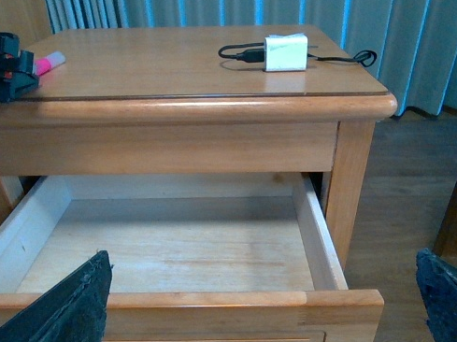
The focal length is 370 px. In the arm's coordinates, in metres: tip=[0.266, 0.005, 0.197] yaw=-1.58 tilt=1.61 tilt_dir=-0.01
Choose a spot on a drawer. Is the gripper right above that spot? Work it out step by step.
Drawer: pixel (162, 299)
Where the gripper would land: below the image
Error right in the image ≈ -0.060 m
Error up in the image ≈ 0.118 m
Image right, in the arm's axes = (cos(yaw), sin(yaw)) = (cos(-1.58), sin(-1.58)) = (-0.009, -1.000)
Image up, in the arm's axes = (-sin(yaw), cos(yaw)) = (1.000, -0.009)
Move = error right · image right + error up · image up = -0.060 · (-0.009, -1.000) + 0.118 · (1.000, -0.009) = (0.119, 0.059) m
Target = tip + move = (0.266, 0.005) + (0.119, 0.059) = (0.385, 0.064) m
Distance to move = √(0.119² + 0.059²) = 0.133 m
Lined up (within 0.02 m)? 0.133 ≥ 0.02, so no
